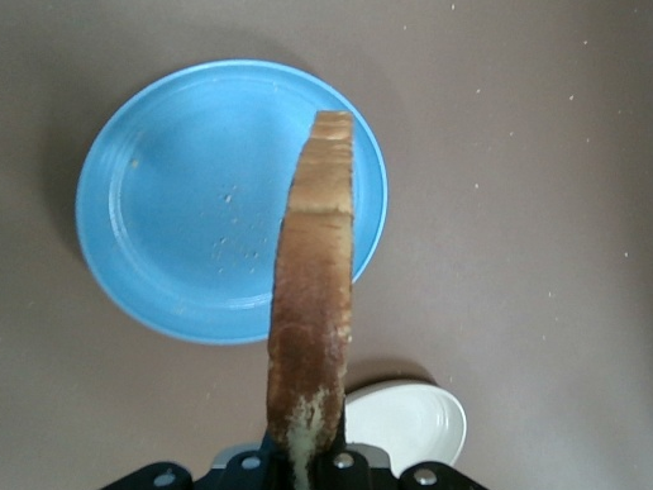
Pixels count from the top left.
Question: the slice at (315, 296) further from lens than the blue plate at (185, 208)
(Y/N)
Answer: N

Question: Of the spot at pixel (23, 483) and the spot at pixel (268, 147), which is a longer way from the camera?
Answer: The spot at pixel (23, 483)

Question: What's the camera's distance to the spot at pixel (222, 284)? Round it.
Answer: 36 cm

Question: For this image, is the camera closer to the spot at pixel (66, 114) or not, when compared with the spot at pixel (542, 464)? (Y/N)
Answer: Y

